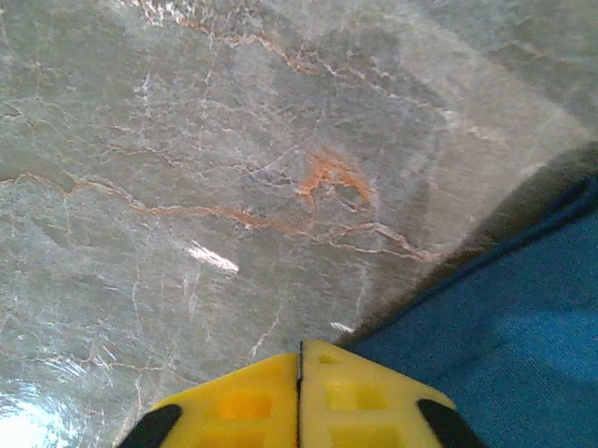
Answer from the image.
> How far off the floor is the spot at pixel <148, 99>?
around 0.0in
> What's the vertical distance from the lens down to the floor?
around 3.5in
